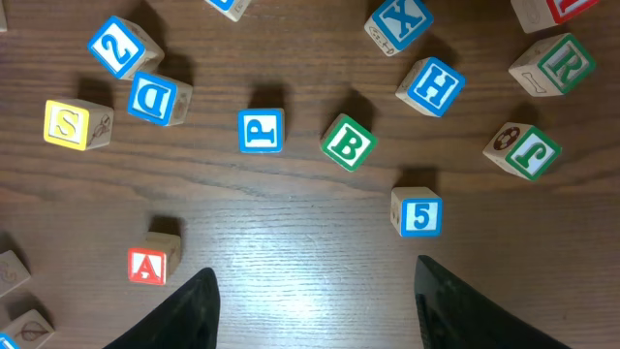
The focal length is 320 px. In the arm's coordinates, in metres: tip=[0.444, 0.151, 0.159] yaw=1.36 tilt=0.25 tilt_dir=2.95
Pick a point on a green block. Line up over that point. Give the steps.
Green block: pixel (350, 142)
Going straight down, the gripper lands at: (308, 179)
Gap right in the picture ≈ 0.029 m
Gap up in the picture ≈ 0.033 m
Picture right, in the arm's axes = (cos(yaw), sin(yaw)) = (cos(1.36), sin(1.36)) = (0.209, 0.978)
Picture up, in the arm's axes = (-sin(yaw), cos(yaw)) = (-0.978, 0.209)
Move = gap right · picture right + gap up · picture up = 0.029 · (0.209, 0.978) + 0.033 · (-0.978, 0.209) = (-0.026, 0.035) m
Goal = tip + move = (0.444, 0.151) + (-0.026, 0.035) = (0.418, 0.186) m
Distance to move = √((-0.026)² + 0.035²) = 0.044 m
Lined up already (within 0.02 m)? 0.044 ≥ 0.02, so no
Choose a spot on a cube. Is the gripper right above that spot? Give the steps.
Cube: pixel (78, 119)
Going straight down, the gripper lands at: (308, 179)
Gap right in the picture ≈ -0.160 m
Gap up in the picture ≈ 0.047 m
Picture right, in the arm's axes = (cos(yaw), sin(yaw)) = (cos(1.36), sin(1.36)) = (0.209, 0.978)
Picture up, in the arm's axes = (-sin(yaw), cos(yaw)) = (-0.978, 0.209)
Move = gap right · picture right + gap up · picture up = -0.160 · (0.209, 0.978) + 0.047 · (-0.978, 0.209) = (-0.079, -0.147) m
Goal = tip + move = (0.444, 0.151) + (-0.079, -0.147) = (0.365, 0.004) m
Distance to move = √((-0.079)² + (-0.147)²) = 0.167 m
Lined up (within 0.02 m)? 0.167 ≥ 0.02, so no
